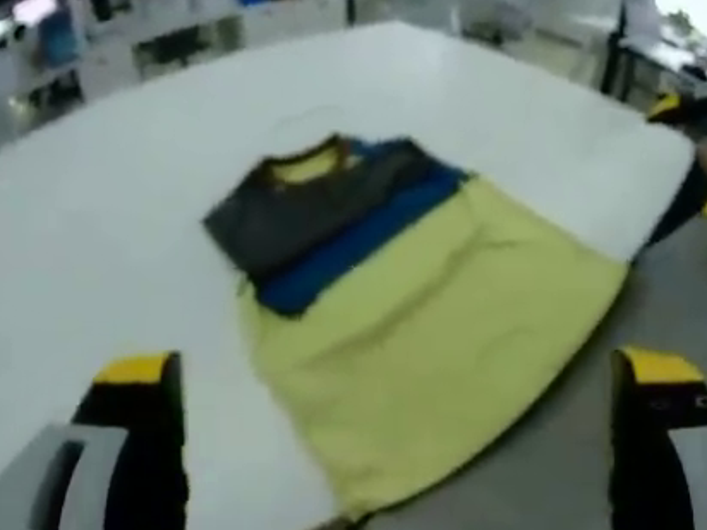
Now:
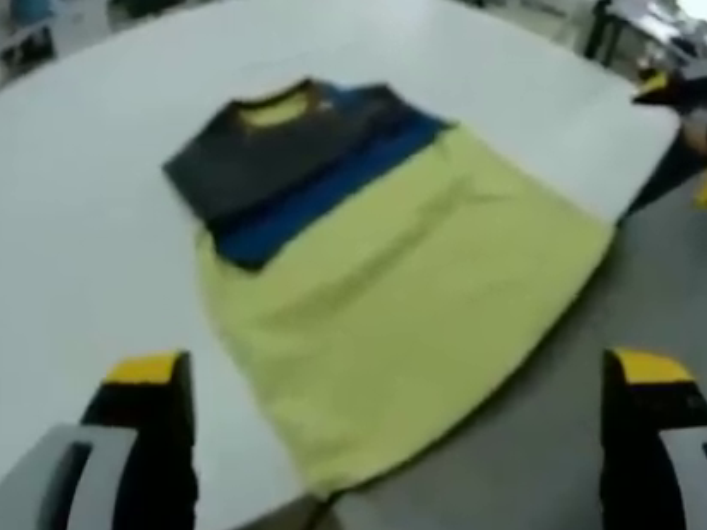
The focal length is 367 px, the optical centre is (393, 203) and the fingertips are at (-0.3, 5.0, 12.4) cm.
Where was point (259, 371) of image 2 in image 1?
[297, 409]
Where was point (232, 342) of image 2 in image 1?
[272, 383]
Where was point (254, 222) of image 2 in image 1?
[292, 271]
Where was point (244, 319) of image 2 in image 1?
[283, 363]
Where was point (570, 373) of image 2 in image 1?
[583, 406]
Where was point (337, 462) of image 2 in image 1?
[368, 488]
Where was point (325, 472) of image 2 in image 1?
[357, 497]
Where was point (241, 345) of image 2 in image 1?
[280, 386]
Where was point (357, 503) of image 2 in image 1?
[387, 523]
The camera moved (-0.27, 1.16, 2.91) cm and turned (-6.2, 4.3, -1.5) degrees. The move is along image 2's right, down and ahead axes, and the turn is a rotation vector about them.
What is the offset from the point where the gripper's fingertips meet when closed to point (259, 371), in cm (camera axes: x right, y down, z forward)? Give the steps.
Match in image 1: (297, 409)
Lens distortion: too large to triangulate
Estimated depth ~ 22.4 cm
Right of the camera ~ -9.3 cm
Down from the camera ~ 11.7 cm
From the fingertips = (right, down, depth) - fingertips = (-9.3, 11.7, 22.4) - (-0.3, 5.0, 12.4) = (-9.0, 6.7, 10.0) cm
Between the fingers? no
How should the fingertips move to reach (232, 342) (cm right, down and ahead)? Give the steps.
Match in image 1: (272, 383)
Lens distortion: too large to triangulate
Estimated depth ~ 23.7 cm
Right of the camera ~ -11.8 cm
Down from the camera ~ 10.2 cm
From the fingertips = (right, down, depth) - fingertips = (-11.8, 10.2, 23.7) - (-0.3, 5.0, 12.4) = (-11.5, 5.2, 11.3) cm
Between the fingers? no
